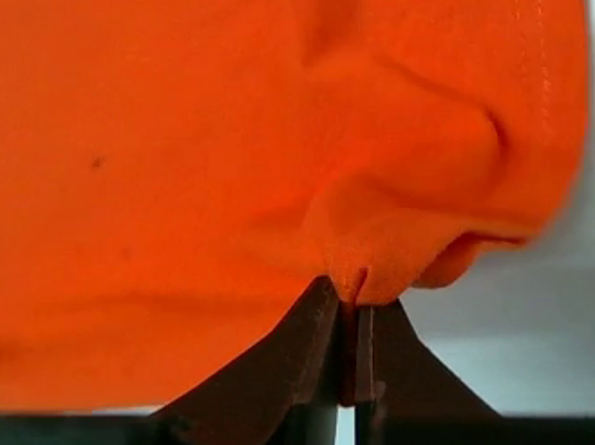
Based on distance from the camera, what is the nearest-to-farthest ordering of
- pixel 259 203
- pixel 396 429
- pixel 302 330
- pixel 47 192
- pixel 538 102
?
pixel 396 429 < pixel 302 330 < pixel 538 102 < pixel 259 203 < pixel 47 192

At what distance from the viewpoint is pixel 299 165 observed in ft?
0.676

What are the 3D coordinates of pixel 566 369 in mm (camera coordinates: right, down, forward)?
(84, 46, 212)

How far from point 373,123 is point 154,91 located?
0.239 ft

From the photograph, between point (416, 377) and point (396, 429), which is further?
point (416, 377)

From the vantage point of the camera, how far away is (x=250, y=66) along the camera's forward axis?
209 millimetres

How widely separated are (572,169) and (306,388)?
0.120 metres

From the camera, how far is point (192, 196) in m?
0.221

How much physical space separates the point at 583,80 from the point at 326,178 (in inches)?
2.92

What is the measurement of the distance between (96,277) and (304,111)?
94 millimetres

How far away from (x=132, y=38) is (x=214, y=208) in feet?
0.198

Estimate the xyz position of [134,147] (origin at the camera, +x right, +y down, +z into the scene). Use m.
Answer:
(-0.050, -0.024, 0.230)

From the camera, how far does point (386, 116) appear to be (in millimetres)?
195

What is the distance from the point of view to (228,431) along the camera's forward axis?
2.90 inches

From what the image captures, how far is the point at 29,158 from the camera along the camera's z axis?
0.806 ft

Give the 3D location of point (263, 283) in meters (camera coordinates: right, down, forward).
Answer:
(-0.009, 0.018, 0.209)

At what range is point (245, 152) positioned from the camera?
0.214 m

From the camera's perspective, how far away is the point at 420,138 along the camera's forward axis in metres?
0.192

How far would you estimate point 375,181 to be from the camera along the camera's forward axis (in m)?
0.191

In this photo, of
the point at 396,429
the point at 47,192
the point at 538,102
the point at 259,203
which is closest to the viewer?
the point at 396,429

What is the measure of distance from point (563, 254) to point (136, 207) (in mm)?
132

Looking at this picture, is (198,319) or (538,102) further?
(198,319)

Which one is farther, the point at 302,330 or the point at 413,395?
the point at 302,330
